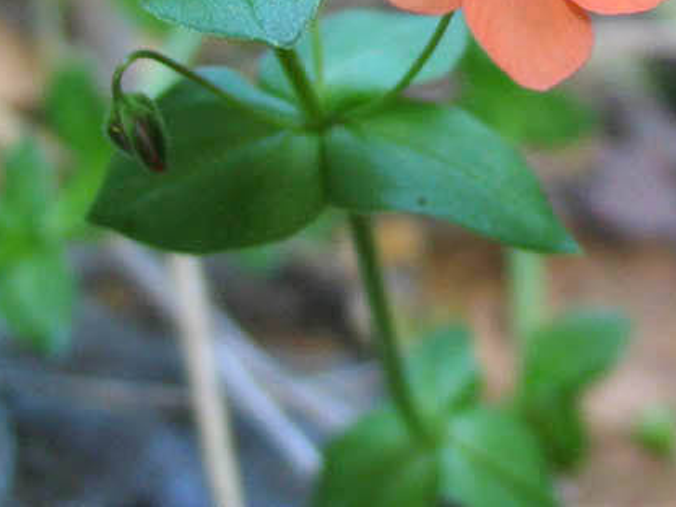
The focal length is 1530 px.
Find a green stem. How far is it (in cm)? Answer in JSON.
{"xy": [385, 327], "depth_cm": 6.7}
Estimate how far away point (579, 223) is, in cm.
9.6
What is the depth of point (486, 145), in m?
0.06
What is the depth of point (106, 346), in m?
0.09
